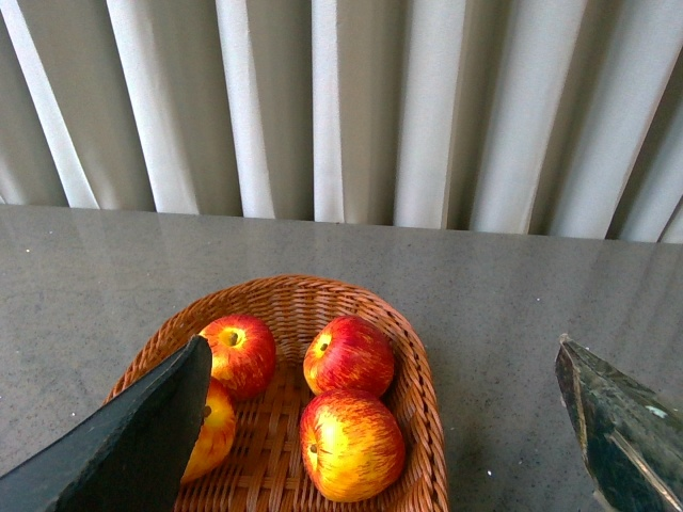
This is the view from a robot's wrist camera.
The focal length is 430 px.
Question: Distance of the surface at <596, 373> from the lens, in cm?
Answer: approximately 8.4 centimeters

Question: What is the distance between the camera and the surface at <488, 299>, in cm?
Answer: approximately 53.2 centimeters

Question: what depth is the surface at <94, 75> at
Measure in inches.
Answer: approximately 24.2 inches

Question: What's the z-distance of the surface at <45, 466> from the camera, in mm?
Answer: approximately 61 millimeters

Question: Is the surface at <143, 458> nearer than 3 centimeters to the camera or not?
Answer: no

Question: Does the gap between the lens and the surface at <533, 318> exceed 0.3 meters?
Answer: yes

